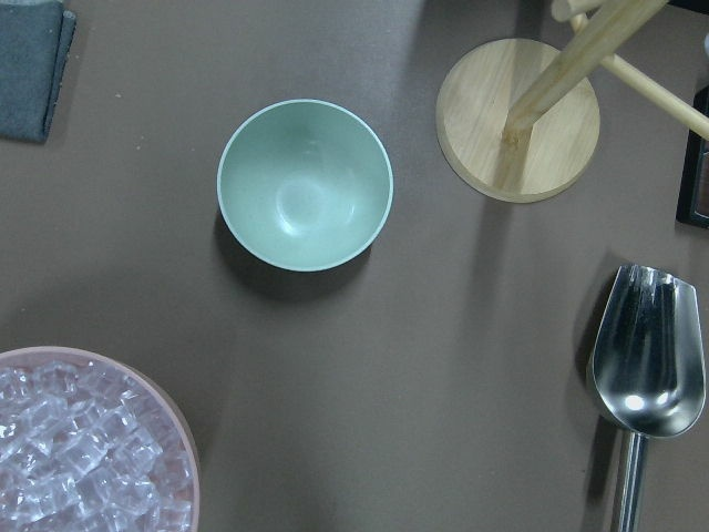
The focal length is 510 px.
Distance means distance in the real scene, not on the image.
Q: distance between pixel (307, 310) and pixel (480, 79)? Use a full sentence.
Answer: In the real scene, pixel (307, 310) and pixel (480, 79) are separated by 10.1 inches, point to point.
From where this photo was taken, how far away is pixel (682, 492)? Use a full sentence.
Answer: The scene depth at pixel (682, 492) is 17.4 inches.
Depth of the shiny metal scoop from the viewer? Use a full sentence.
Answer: In this image, the depth of the shiny metal scoop is roughly 17.0 inches.
